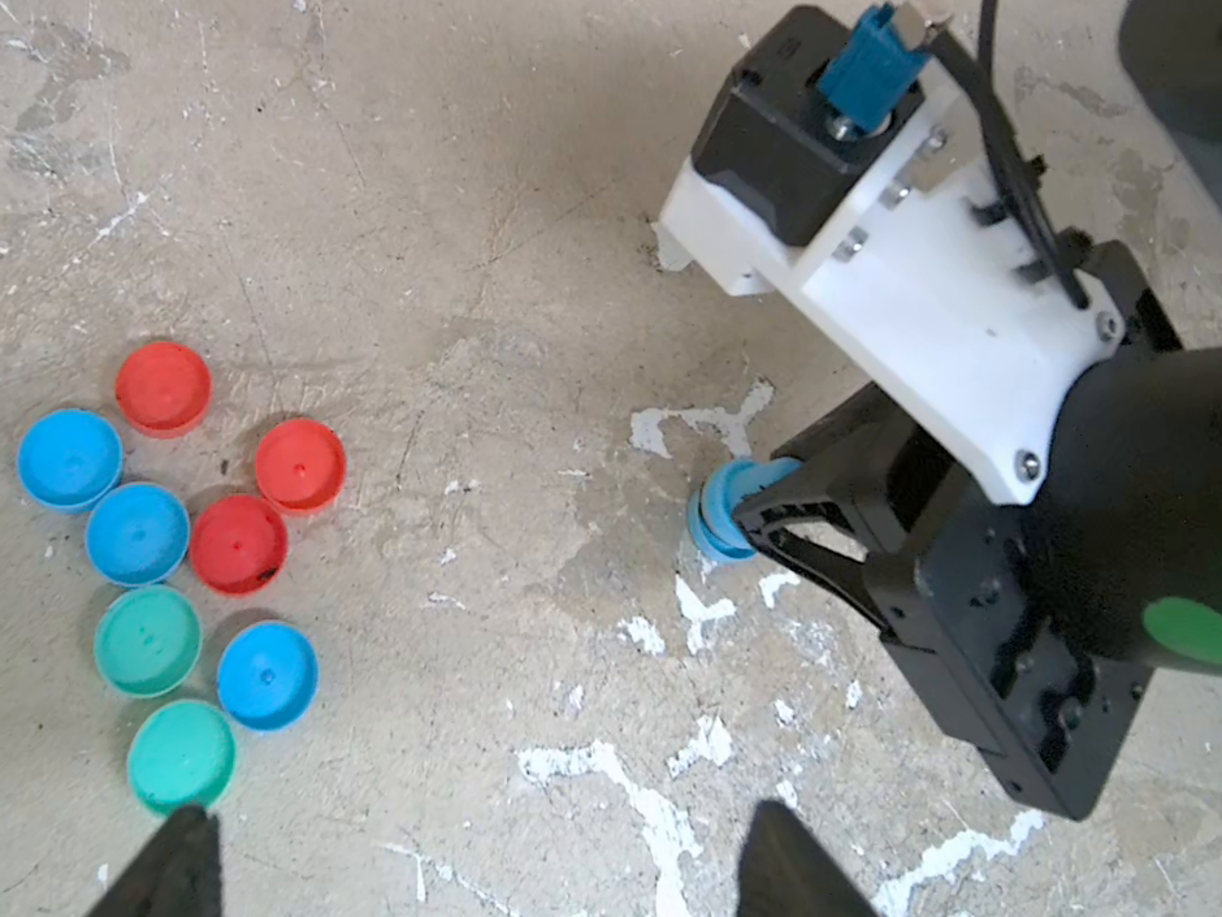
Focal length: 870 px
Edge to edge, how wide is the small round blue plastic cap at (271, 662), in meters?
It measures about 0.026 m.

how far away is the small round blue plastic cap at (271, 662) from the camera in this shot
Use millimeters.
I'd say 235 mm.

